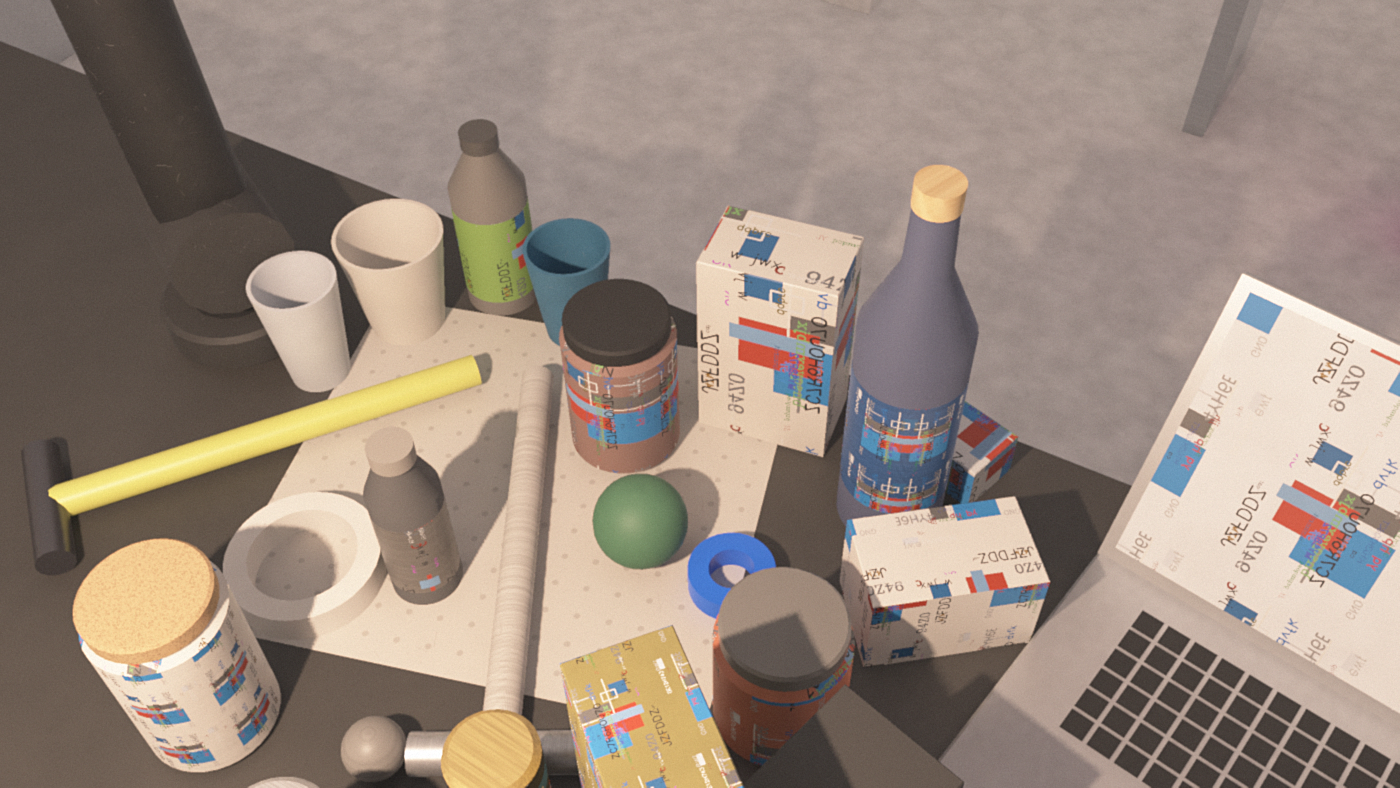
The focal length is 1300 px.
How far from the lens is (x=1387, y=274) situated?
239.4 cm

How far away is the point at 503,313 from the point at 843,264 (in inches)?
13.19

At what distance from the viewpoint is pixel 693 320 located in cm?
108.1

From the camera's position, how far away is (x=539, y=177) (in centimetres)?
260.8

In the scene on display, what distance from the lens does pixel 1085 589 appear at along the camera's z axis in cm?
88.7

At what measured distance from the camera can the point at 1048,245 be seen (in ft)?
8.060

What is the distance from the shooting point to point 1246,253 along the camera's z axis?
2.436 metres

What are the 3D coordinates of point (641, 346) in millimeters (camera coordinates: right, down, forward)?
(-40, -32, 879)

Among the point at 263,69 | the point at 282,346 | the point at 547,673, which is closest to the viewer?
the point at 547,673

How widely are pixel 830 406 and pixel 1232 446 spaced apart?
0.898ft

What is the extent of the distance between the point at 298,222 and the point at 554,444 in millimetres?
362

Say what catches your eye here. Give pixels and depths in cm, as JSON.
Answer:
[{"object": "box", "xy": [941, 581], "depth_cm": 81.9}, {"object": "bottle", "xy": [910, 364], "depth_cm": 78.7}]

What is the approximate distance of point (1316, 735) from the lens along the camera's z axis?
813 millimetres

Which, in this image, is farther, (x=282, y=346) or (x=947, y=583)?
(x=282, y=346)

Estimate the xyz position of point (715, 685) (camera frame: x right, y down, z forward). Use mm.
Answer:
(9, 178, 793)

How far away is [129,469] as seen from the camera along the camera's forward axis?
94.9 cm

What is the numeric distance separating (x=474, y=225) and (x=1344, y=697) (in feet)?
2.290

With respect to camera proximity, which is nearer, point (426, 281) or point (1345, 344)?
point (1345, 344)
